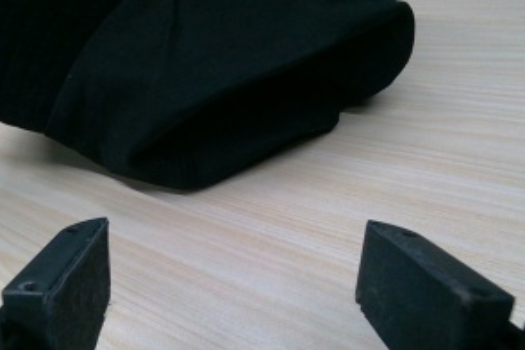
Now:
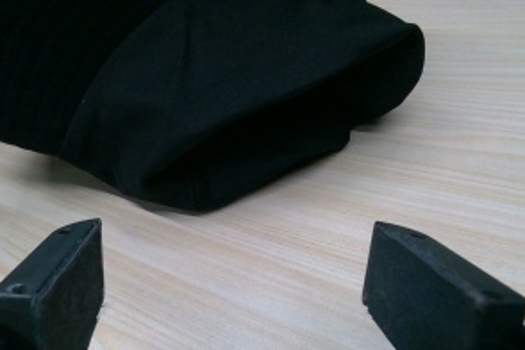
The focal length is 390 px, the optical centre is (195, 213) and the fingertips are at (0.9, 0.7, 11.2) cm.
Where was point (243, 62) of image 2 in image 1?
[231, 37]
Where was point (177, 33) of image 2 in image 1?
[165, 6]
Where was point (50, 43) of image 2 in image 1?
[34, 14]
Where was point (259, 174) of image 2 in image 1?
[248, 153]
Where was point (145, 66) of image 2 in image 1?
[132, 41]
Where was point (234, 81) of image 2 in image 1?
[222, 56]
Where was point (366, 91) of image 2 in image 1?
[355, 71]
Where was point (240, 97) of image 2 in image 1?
[227, 71]
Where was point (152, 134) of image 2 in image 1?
[139, 110]
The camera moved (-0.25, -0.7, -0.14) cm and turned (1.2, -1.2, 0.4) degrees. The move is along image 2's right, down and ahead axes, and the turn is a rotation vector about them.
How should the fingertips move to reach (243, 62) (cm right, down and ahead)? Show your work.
Same point in image 1: (231, 37)
Lens distortion: small
Corrected for the turn = (231, 37) rotated by (-1.2, 1.2, -0.4) degrees = (238, 46)
Parallax in y = 46 - 62 = -16 px
Pixels from centre = 46 - 213 = -167 px
Depth = (focal length * move down - pixels from centre * move ahead) / parallax = (390 * (-0.7) - (-167) * (-0.14)) / (-16) = (-273 - 23.38) / (-16) = -296.38 / (-16) = 18.5 cm
Right of the camera = (x - centre x) * depth / focal length = (243 - 195) * 18.5 / 390 = 2.3 cm
Down from the camera = (y - centre y) * depth / focal length = (62 - 213) * 18.5 / 390 = -7.2 cm
Offset = (right, down, depth) - fingertips = (2.3, -7.2, 18.5) - (0.9, 0.7, 11.2) = (1.4, -7.9, 7.3) cm
Between the fingers? no
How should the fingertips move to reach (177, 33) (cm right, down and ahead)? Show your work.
Same point in image 1: (165, 6)
Lens distortion: small
Corrected for the turn = (165, 6) rotated by (-1.2, 1.2, -0.4) degrees = (172, 17)
Parallax in y = 17 - 33 = -16 px
Pixels from centre = 17 - 213 = -196 px
Depth = (focal length * move down - pixels from centre * move ahead) / parallax = (390 * (-0.7) - (-196) * (-0.14)) / (-16) = (-273 - 27.44) / (-16) = -300.44 / (-16) = 18.8 cm
Right of the camera = (x - centre x) * depth / focal length = (177 - 195) * 18.8 / 390 = -0.9 cm
Down from the camera = (y - centre y) * depth / focal length = (33 - 213) * 18.8 / 390 = -8.7 cm
Offset = (right, down, depth) - fingertips = (-0.9, -8.7, 18.8) - (0.9, 0.7, 11.2) = (-1.8, -9.4, 7.6) cm
Between the fingers? no
